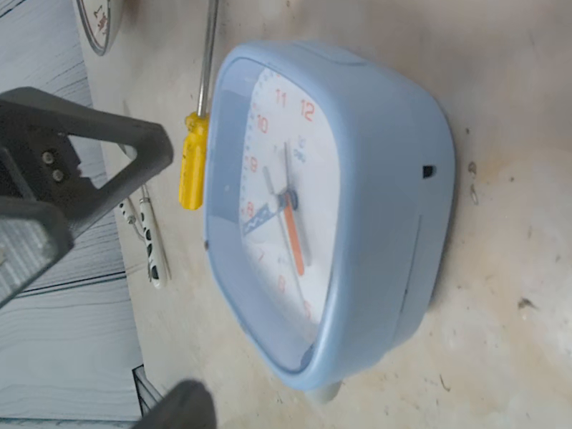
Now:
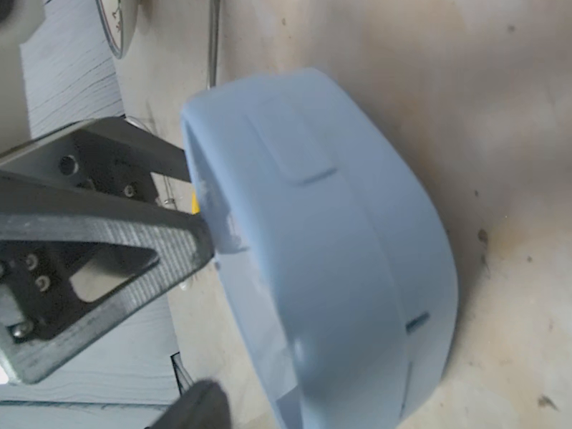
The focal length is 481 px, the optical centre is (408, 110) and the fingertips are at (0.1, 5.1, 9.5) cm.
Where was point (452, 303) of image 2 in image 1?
[446, 222]
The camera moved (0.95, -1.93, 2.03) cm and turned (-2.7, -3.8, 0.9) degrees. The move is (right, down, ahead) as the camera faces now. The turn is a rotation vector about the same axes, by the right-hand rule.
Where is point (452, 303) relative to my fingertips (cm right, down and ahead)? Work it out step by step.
Same point in image 1: (446, 222)
Lens distortion: small
Without the rotation = (446, 222) rotated by (2.7, 3.8, -0.9) degrees = (479, 198)
Parallax in y = 198 - 303 = -105 px
Pixels from centre = 198 - 110 = 88 px
Depth = (focal length * move down - pixels from centre * move ahead) / parallax = (481 * (-1.93) - 88 * 2.03) / (-105) = (-928.33 - 178.64) / (-105) = -1106.97 / (-105) = 10.5 cm
Right of the camera ~ 1.0 cm
Down from the camera ~ 3.9 cm
From the fingertips = (right, down, depth) - fingertips = (1.0, 3.9, 10.5) - (0.1, 5.1, 9.5) = (0.9, -1.2, 1.0) cm
If I closed now, would that point be between the fingertips? maybe
